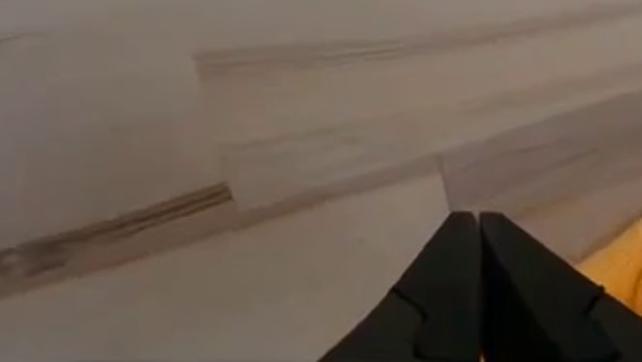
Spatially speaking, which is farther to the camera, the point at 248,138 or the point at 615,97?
the point at 615,97

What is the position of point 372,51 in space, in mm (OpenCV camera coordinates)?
(12, -31, 147)

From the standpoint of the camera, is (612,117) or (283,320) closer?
(283,320)

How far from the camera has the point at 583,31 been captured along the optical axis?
163 millimetres

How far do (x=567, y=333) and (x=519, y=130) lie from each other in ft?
0.35

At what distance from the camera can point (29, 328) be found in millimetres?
132

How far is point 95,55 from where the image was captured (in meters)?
0.13

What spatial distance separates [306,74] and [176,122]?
0.097 feet

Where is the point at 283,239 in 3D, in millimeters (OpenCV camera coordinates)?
(-8, 13, 144)

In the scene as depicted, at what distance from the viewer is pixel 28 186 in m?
0.13

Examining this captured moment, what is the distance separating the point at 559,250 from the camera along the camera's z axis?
6.55 inches

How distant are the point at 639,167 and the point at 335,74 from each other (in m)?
0.10

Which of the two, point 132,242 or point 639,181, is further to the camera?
point 639,181

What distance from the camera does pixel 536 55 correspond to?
6.28 inches

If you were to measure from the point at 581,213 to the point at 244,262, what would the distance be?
92 millimetres

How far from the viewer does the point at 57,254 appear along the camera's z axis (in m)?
0.13

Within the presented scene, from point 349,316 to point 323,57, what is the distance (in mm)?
61

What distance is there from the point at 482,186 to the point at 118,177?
8.5 centimetres

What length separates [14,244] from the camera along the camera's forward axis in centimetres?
13.0

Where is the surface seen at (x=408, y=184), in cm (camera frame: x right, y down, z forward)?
(2.2, 0.1, 15.2)

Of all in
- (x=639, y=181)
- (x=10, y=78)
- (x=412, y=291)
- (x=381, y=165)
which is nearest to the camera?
(x=412, y=291)

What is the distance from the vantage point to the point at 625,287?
0.17 metres

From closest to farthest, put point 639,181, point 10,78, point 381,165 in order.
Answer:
point 10,78, point 381,165, point 639,181
